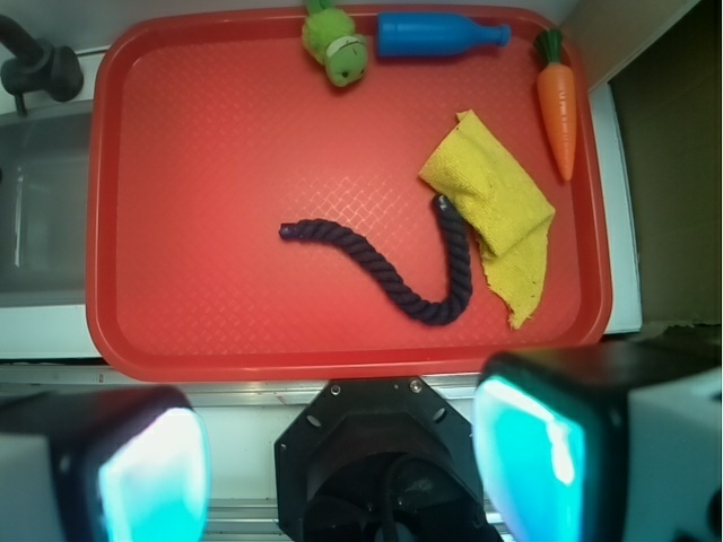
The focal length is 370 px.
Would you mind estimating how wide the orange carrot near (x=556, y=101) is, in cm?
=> 2.6 cm
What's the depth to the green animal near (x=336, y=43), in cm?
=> 27.5 cm
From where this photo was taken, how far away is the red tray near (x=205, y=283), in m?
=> 0.289 m
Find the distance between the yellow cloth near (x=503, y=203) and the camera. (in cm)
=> 26.4 cm
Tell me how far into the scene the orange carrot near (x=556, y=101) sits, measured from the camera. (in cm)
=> 28.0 cm
